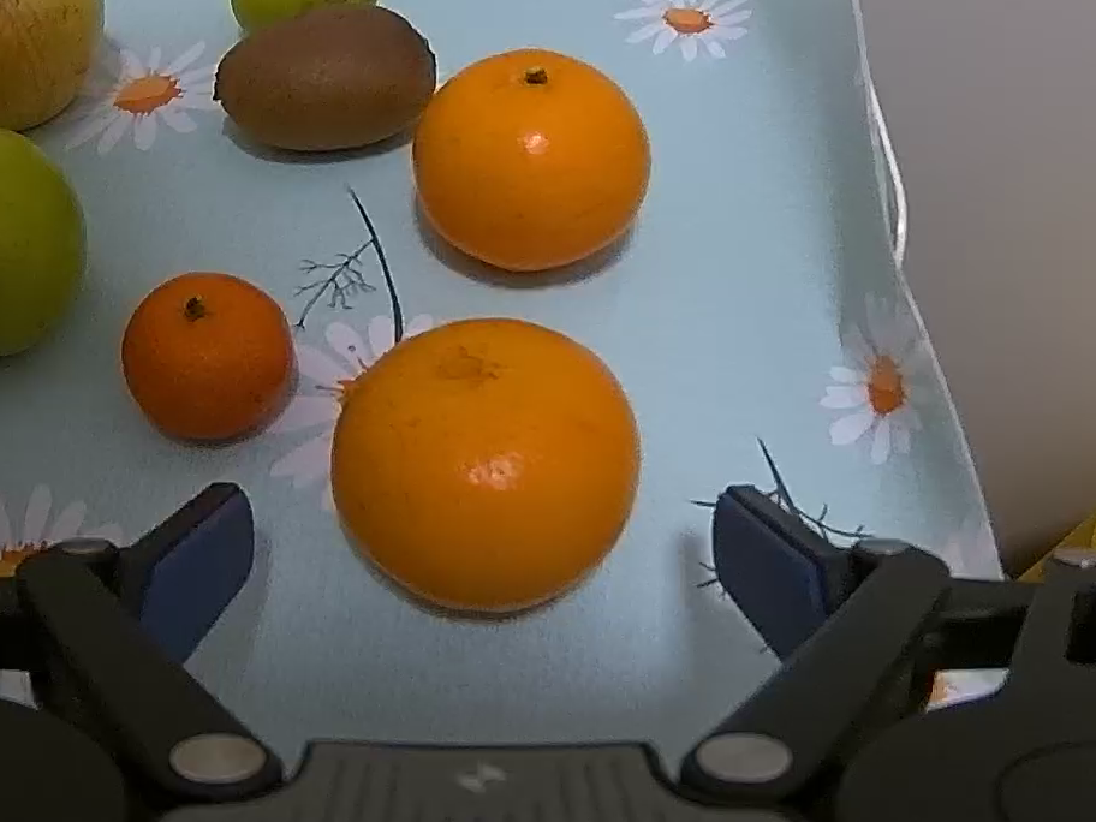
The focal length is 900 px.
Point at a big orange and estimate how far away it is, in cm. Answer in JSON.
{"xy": [486, 463], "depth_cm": 15.3}
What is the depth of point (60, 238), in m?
0.199
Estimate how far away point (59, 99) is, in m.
0.269
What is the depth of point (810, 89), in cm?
27.4
